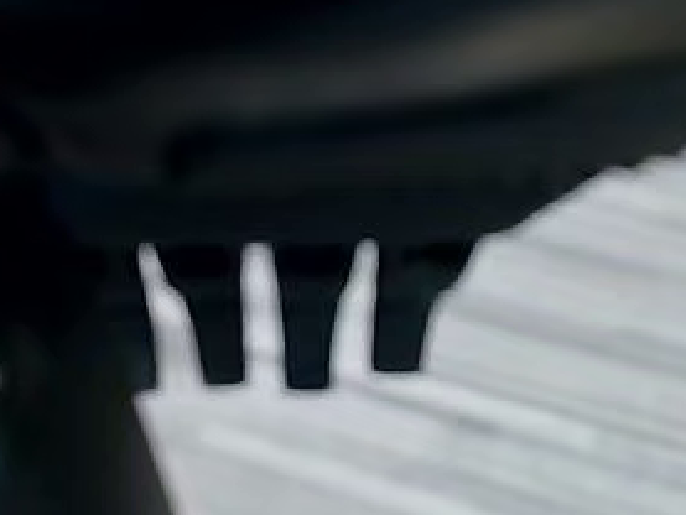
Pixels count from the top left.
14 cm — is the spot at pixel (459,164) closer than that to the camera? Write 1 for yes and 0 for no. 1
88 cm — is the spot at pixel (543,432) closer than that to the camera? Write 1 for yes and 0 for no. 1
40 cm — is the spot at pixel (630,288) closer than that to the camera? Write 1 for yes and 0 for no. 0
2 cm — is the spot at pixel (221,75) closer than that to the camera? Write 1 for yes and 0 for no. 0
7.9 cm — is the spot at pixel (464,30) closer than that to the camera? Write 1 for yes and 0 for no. 1
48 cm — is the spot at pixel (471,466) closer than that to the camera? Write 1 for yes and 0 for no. 0
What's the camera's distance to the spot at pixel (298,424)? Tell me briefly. 68.2 cm, roughly.
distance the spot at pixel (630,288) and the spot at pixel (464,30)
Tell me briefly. 75.6 cm or so.
